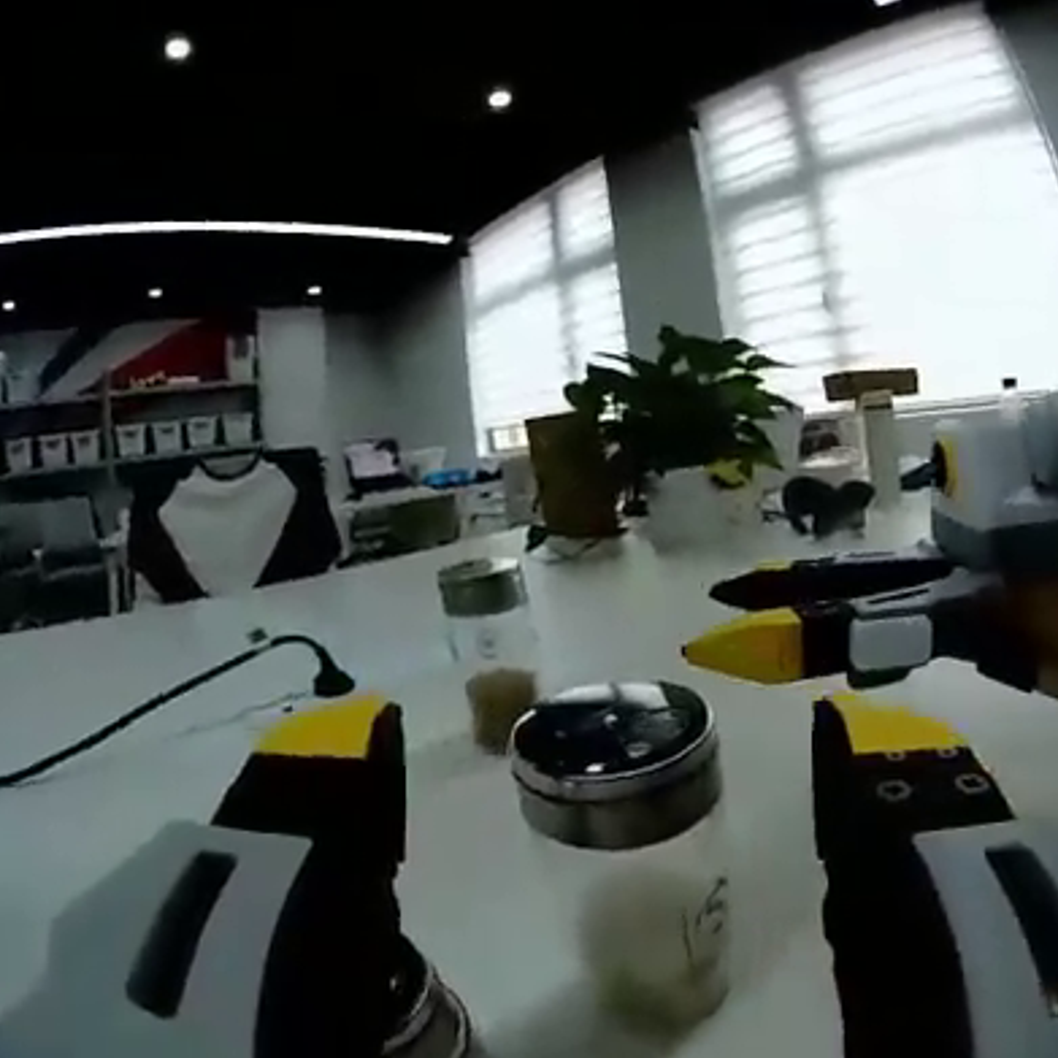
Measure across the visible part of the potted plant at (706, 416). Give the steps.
Actual size ≈ 28.3 cm
Opposite edges: (612, 469), (761, 386)
Size in pixels = √((761 − 612)² + (469 − 386)²) = 171 px
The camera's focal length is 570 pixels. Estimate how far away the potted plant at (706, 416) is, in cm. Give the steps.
Distance from the camera = focal length × actual size ÷ size in pixels = 570 × 28.3 ÷ 171 = 94.3 cm
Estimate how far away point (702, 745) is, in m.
0.121
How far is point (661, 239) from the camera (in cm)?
287.6
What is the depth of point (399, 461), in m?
3.306
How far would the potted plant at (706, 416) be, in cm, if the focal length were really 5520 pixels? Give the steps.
Distance from the camera = focal length × actual size ÷ size in pixels = 5520 × 28.3 ÷ 171 = 913.5 cm
